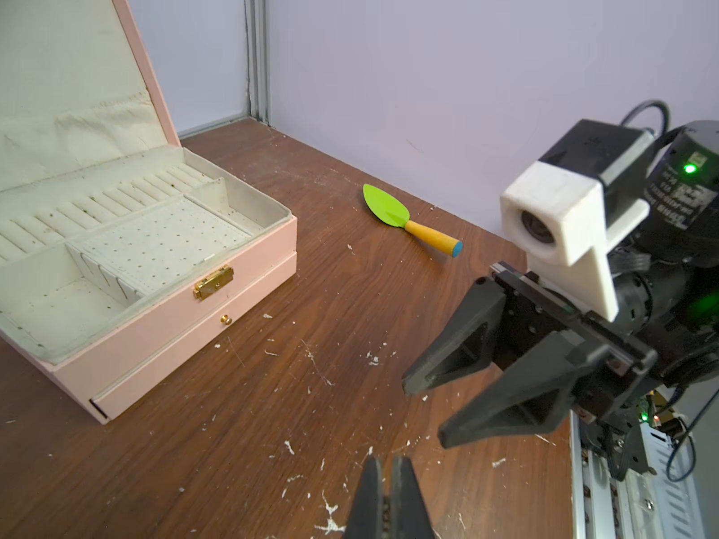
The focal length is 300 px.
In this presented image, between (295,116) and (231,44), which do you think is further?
(295,116)

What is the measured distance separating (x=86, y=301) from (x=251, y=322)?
150mm

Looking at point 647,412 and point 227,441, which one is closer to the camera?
point 227,441

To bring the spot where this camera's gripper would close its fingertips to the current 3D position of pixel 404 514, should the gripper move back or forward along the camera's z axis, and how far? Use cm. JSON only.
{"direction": "back", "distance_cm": 2.6}

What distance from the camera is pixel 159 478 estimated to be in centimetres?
22.9

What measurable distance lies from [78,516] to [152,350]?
0.11 meters

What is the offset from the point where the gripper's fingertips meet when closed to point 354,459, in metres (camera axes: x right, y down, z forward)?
(-0.011, 0.101, 0.168)

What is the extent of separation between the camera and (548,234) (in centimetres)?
11.6

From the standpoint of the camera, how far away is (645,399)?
13.49 inches

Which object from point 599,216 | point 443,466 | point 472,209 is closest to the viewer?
point 599,216

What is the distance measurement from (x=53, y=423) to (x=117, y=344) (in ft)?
0.27

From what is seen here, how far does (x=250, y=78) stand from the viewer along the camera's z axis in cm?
69.7

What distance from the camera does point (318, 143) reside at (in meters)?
0.74

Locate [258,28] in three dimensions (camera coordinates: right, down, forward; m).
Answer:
(-0.197, -0.446, 0.648)

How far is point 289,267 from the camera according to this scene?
1.250 ft

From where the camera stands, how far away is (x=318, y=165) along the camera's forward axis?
2.071ft

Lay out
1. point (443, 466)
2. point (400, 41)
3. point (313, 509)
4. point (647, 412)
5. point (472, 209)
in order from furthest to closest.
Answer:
point (472, 209)
point (400, 41)
point (647, 412)
point (443, 466)
point (313, 509)

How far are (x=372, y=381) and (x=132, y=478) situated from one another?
0.20m

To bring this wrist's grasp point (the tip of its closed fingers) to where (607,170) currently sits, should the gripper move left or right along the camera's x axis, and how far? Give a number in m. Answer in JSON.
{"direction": "right", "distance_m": 0.084}

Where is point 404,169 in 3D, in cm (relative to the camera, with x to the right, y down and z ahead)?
(10.2, -20.3, 67.3)

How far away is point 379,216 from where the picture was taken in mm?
525

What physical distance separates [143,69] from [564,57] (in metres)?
0.57

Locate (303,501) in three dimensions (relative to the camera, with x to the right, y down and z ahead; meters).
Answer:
(-0.044, 0.171, 0.232)

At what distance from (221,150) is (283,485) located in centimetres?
54.5

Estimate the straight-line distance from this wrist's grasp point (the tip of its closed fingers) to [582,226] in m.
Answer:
0.11

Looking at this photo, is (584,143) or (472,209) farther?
(472,209)

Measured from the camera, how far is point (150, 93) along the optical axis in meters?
0.38
